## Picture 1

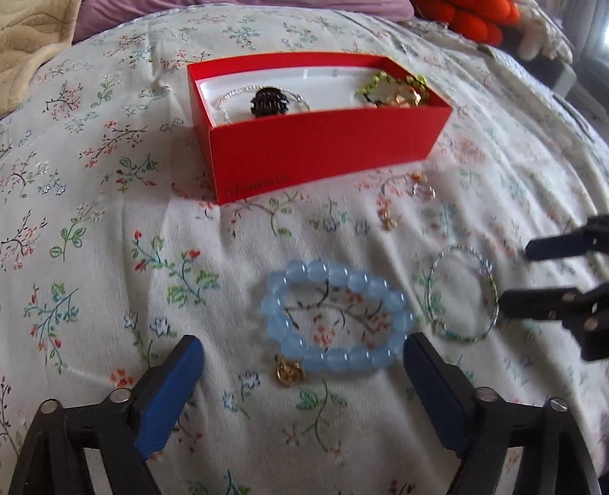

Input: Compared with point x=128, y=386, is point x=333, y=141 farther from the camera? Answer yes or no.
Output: Yes.
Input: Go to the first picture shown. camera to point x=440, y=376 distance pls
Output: Roughly 7.8 cm.
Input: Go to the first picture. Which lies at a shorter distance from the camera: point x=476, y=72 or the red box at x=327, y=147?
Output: The red box at x=327, y=147.
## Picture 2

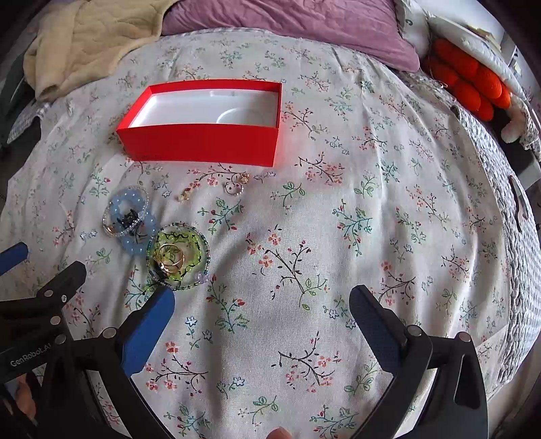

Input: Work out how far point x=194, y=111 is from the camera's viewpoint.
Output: Roughly 20.9 cm.
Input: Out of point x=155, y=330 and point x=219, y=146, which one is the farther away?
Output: Point x=219, y=146.
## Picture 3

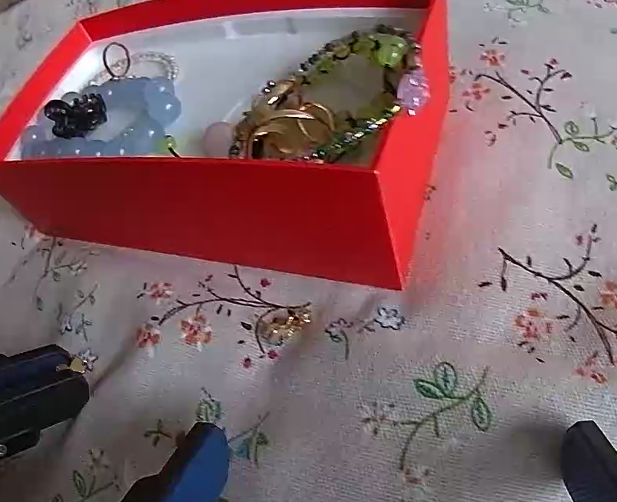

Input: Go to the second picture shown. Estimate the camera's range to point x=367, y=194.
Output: Roughly 21.0 cm.
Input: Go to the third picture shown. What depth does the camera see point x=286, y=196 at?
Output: Roughly 11.7 cm.
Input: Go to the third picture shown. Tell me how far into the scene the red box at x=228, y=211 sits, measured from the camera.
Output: Roughly 13.3 cm.
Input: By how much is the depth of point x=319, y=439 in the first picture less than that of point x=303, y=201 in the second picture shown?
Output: 9.7 cm.
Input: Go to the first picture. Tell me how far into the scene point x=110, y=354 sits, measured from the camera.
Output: Roughly 10.2 cm.
